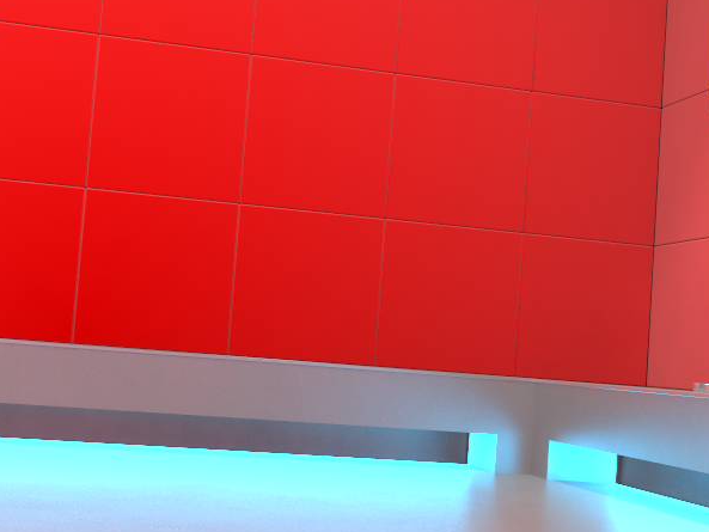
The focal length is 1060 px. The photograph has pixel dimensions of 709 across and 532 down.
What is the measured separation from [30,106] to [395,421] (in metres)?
1.56

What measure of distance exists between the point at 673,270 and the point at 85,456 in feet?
7.25

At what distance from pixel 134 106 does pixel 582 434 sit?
177 centimetres

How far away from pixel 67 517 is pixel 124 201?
76.7 inches

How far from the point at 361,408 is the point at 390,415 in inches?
3.1

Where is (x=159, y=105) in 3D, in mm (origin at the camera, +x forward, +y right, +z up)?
(3426, -634, 521)

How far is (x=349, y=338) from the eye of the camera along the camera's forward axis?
139 inches

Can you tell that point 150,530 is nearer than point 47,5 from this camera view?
Yes

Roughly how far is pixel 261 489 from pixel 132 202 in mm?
1569

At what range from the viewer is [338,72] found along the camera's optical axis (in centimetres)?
359

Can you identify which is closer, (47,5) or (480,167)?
(47,5)

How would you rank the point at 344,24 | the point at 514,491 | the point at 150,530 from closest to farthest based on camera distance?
the point at 150,530, the point at 514,491, the point at 344,24

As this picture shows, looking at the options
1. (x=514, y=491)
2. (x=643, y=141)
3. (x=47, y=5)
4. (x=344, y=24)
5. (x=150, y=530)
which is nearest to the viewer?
(x=150, y=530)

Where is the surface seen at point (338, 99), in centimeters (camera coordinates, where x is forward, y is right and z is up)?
(359, -5, 56)

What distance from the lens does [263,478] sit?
7.33 ft

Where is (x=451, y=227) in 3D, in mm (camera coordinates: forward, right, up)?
(3665, 329, 130)

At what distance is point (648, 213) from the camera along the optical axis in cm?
386

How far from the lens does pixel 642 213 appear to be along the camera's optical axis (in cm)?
386

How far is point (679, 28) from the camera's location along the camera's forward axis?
384 cm

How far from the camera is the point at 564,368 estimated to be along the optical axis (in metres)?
3.74

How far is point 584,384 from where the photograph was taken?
8.47 ft

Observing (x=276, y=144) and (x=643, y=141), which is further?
(x=643, y=141)

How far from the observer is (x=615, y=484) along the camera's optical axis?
8.98ft
